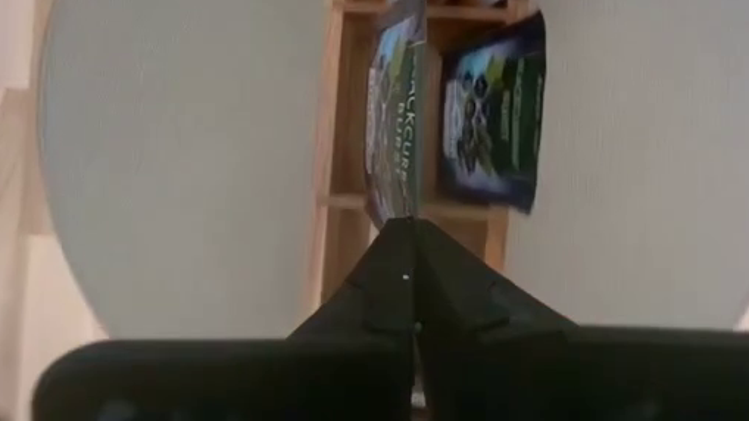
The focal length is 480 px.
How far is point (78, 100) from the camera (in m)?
0.254
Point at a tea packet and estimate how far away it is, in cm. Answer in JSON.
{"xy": [395, 112], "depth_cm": 12.0}
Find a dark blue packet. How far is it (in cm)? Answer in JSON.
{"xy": [495, 112], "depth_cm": 17.2}
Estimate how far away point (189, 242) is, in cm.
24.9
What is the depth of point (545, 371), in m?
0.044
